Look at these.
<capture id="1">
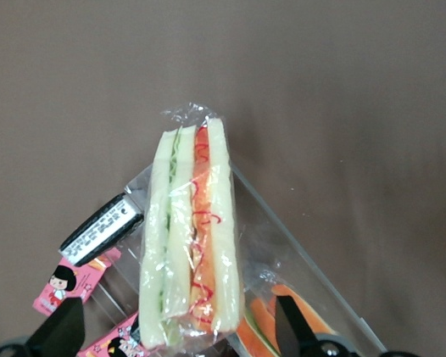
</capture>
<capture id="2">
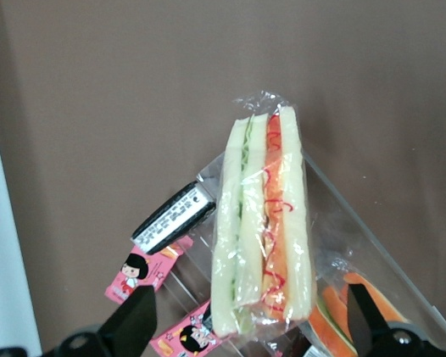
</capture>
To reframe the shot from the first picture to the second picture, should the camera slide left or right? Left.
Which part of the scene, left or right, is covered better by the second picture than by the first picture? Left.
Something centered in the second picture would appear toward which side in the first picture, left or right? Left.
